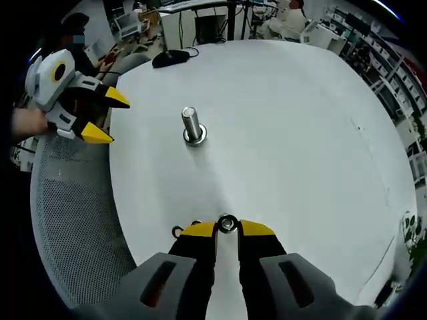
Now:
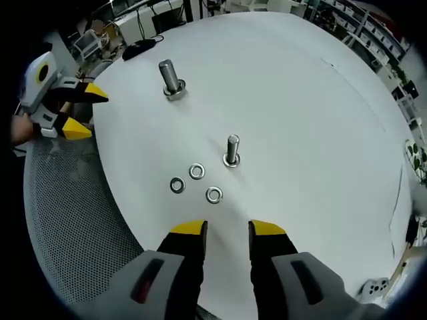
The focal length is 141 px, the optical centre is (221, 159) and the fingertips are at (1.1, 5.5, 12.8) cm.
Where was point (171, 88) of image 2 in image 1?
[192, 135]
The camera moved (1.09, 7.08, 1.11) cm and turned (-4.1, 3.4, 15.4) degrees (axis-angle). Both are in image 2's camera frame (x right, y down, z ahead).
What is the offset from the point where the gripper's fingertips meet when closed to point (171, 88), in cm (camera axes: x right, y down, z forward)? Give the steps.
Same point in image 1: (192, 135)
Lens distortion: too large to triangulate
Estimated depth ≈ 18.1 cm
Right of the camera ≈ -7.4 cm
Down from the camera ≈ -10.6 cm
From the fingertips = (right, down, depth) - fingertips = (-7.4, -10.6, 18.1) - (1.1, 5.5, 12.8) = (-8.5, -16.1, 5.3) cm
Between the fingers? no
